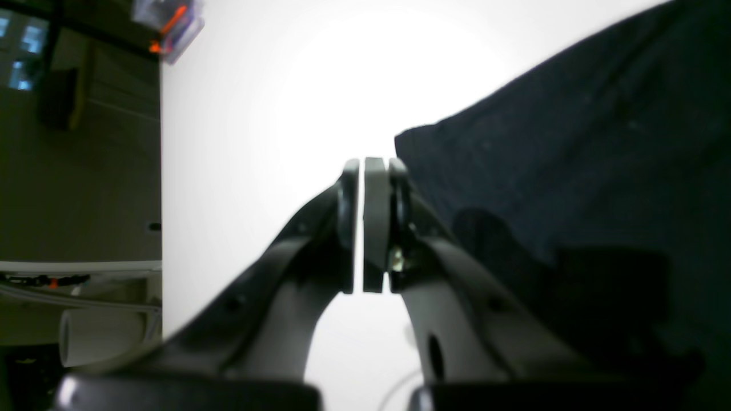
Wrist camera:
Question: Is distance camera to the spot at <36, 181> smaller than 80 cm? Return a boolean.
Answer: false

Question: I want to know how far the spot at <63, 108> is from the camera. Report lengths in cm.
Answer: 163.8 cm

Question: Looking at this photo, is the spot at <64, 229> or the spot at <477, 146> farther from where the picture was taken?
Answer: the spot at <64, 229>

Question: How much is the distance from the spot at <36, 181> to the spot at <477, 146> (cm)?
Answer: 223.6 cm

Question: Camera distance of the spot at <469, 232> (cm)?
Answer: 21.4 cm

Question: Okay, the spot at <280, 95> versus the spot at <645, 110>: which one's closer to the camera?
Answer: the spot at <645, 110>

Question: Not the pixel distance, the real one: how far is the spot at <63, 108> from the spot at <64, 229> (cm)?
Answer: 64.8 cm

